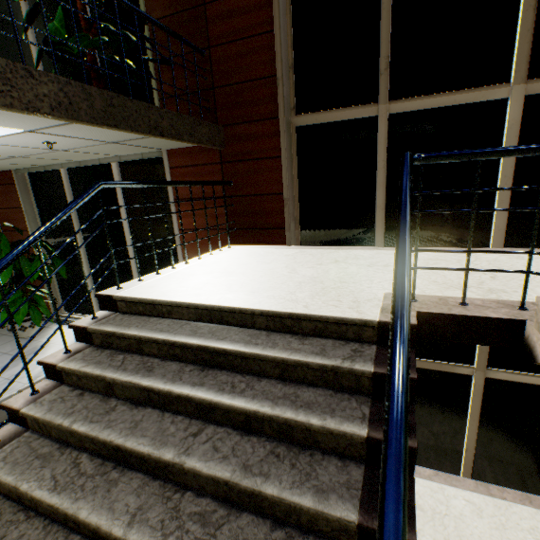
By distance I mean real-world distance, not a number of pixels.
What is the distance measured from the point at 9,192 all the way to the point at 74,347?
6.25 m

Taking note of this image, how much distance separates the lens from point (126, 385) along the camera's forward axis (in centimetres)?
205

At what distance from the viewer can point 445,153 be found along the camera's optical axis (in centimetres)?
181

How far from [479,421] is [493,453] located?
560 millimetres

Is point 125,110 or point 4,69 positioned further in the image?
point 125,110

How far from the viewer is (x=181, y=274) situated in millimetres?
3326

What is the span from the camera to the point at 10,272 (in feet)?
18.0

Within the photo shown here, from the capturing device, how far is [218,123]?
451cm

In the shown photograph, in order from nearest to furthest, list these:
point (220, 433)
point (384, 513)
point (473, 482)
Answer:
1. point (384, 513)
2. point (220, 433)
3. point (473, 482)

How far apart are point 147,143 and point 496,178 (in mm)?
4490

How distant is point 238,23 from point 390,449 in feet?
16.4

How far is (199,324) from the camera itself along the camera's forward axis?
2.43 m

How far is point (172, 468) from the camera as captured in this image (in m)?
1.66

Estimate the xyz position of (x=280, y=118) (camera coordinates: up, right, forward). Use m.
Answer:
(2.03, 0.15, 4.12)

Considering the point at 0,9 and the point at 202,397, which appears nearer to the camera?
the point at 202,397

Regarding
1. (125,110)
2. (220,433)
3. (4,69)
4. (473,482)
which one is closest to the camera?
(220,433)

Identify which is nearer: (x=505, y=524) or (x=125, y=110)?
(x=125, y=110)

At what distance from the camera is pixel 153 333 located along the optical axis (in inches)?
91.5

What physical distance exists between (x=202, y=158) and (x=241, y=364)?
370 cm

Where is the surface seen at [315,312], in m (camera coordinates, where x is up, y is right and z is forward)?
(-0.29, 0.31, 2.06)

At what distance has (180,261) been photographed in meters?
5.43

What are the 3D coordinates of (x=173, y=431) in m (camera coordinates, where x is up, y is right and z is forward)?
(-0.96, -0.57, 1.81)

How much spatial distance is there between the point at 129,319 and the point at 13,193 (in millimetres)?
6319
